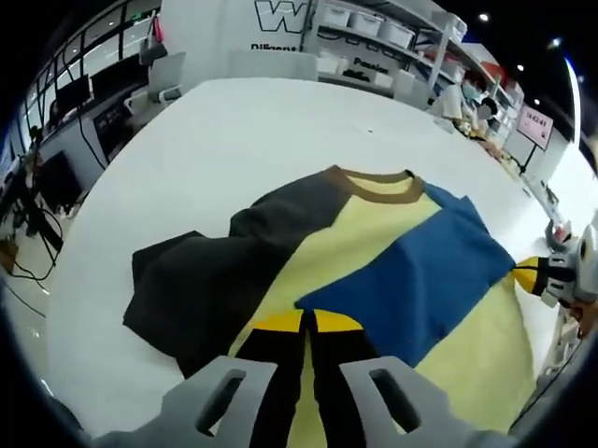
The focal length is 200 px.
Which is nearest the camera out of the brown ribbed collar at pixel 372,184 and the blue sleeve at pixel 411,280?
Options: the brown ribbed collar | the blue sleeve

the blue sleeve

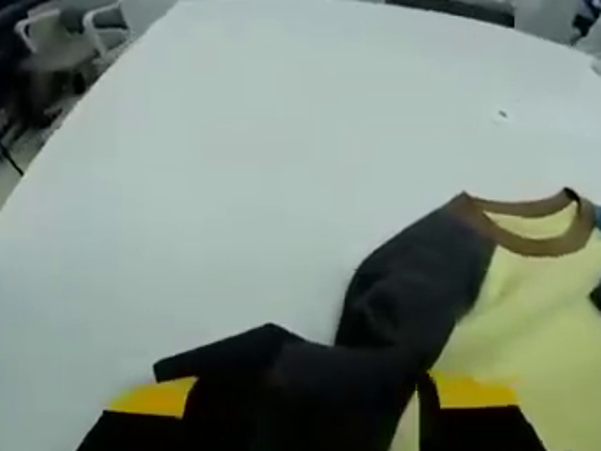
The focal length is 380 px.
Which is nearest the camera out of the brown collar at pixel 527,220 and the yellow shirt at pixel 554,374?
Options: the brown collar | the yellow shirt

the yellow shirt

